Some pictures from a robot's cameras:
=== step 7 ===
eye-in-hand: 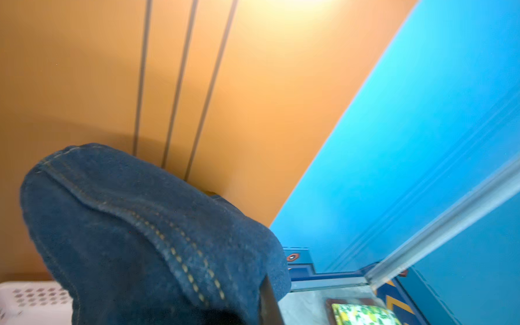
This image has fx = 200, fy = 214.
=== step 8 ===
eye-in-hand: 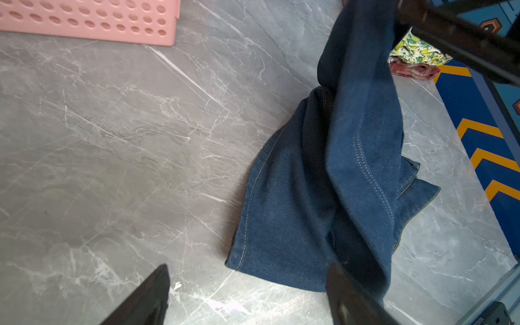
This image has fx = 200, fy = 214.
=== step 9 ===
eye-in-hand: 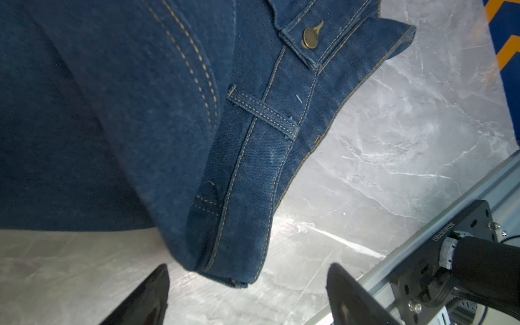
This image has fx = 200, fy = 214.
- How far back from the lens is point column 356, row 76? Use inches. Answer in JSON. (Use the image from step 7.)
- {"answer_in": 10.8}
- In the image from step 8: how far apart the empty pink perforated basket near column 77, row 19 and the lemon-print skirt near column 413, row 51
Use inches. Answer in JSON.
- {"answer_in": 22.6}
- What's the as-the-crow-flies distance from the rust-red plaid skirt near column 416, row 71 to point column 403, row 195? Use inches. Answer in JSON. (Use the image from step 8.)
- {"answer_in": 12.9}
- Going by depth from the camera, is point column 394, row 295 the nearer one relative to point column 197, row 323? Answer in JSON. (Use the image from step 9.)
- {"answer": false}
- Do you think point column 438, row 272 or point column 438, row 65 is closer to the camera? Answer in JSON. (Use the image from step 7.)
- {"answer": "point column 438, row 65"}
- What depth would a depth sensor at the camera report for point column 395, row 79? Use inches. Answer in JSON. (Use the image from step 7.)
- {"answer_in": 12.1}
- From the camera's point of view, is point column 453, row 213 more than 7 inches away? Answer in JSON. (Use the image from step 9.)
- {"answer": true}
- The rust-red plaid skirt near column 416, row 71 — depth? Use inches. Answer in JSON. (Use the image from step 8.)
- {"answer_in": 19.5}
